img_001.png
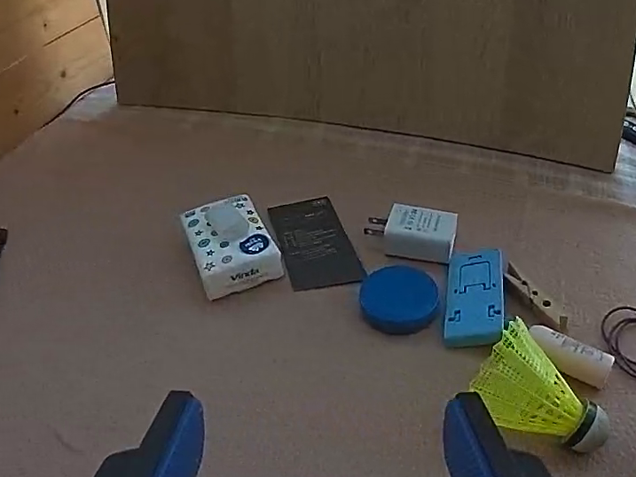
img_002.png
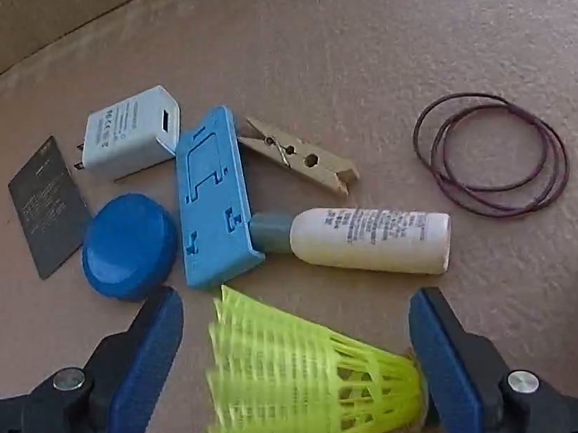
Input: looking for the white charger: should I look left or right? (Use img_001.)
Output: right
